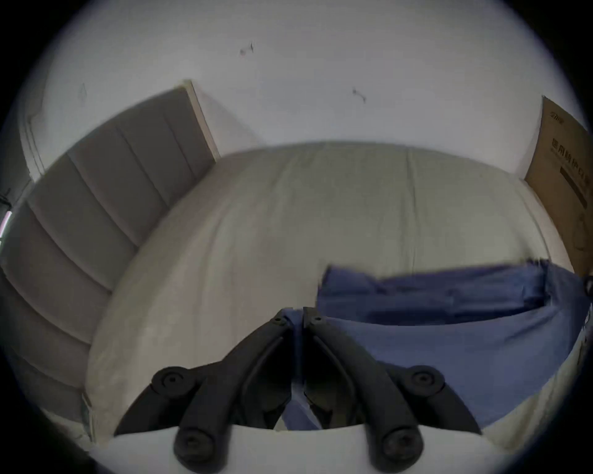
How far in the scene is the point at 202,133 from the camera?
0.56m

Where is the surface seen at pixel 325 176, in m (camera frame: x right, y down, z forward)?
(0.061, -0.131, 0.354)

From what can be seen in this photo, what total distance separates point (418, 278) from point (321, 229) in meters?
0.15

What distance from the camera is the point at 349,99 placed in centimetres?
42.1

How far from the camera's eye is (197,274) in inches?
9.48

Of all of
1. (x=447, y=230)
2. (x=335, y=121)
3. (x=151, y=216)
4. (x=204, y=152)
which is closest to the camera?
(x=447, y=230)

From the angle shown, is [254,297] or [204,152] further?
[204,152]

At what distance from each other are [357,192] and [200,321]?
32.5 centimetres

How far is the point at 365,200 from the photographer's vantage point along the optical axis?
28.7 cm

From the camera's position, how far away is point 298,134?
55.6 centimetres

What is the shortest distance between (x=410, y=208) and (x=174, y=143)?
0.68 m

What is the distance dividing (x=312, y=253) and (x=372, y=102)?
0.52 metres

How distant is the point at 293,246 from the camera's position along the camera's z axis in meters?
0.25

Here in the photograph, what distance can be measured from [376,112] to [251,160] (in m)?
0.43

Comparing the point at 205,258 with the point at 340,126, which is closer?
the point at 205,258

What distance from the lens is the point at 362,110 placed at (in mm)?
438

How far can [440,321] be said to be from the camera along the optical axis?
0.14 metres

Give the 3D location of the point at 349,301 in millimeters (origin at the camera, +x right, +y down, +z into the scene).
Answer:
(58, 70, 179)

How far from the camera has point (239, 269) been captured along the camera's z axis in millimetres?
236

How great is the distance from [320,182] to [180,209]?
1.164 ft

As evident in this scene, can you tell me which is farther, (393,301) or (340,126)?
(340,126)

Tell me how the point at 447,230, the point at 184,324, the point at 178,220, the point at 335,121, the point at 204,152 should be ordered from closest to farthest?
the point at 184,324 < the point at 447,230 < the point at 178,220 < the point at 335,121 < the point at 204,152

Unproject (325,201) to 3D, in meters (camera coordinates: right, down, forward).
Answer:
(0.051, -0.063, 0.300)
